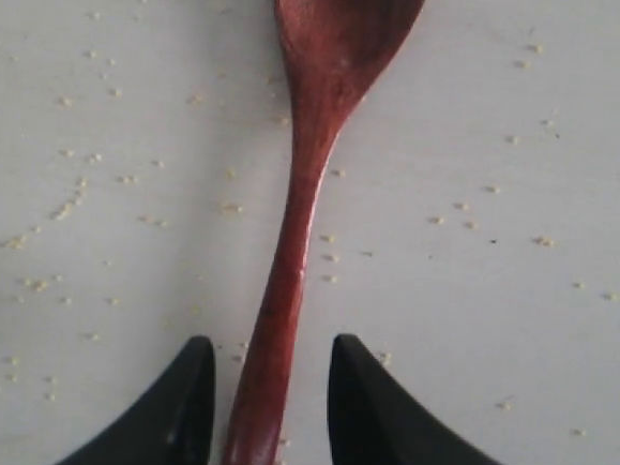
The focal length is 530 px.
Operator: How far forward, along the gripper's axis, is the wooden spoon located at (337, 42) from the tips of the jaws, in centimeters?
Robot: 5.0 cm
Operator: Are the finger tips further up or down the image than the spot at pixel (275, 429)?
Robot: up
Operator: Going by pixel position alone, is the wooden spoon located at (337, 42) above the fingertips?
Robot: yes
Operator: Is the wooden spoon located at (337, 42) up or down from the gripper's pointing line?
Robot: up
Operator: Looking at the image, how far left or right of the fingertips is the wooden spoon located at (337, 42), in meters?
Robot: 0.018 m right
